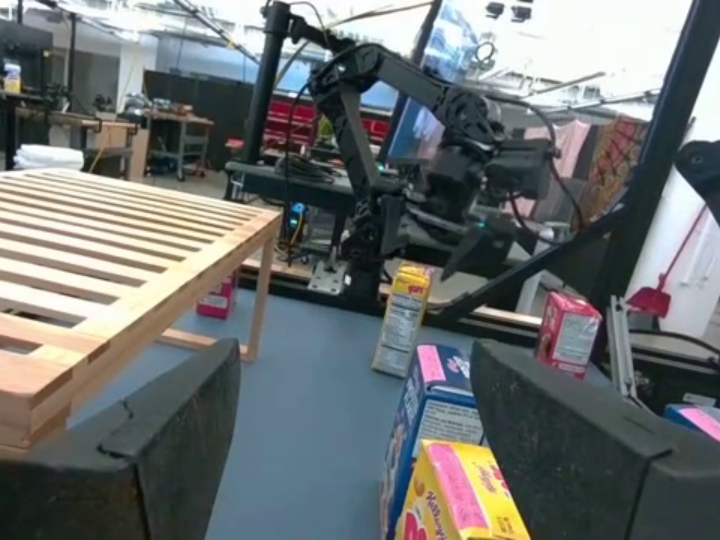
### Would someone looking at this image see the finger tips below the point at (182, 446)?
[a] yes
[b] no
b

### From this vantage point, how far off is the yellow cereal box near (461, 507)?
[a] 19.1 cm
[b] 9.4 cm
a

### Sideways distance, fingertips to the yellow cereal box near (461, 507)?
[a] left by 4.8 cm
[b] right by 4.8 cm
b

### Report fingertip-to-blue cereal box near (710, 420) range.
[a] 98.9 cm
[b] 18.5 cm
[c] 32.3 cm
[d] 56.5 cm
c

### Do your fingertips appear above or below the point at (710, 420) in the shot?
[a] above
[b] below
a

